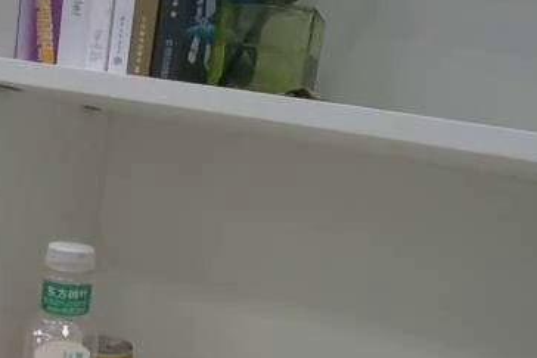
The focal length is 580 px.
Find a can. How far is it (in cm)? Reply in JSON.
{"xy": [117, 352], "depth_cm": 58.6}
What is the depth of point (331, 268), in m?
0.645
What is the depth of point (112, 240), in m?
0.713
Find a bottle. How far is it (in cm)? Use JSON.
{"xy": [61, 338], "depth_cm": 48.5}
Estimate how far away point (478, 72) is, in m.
0.583
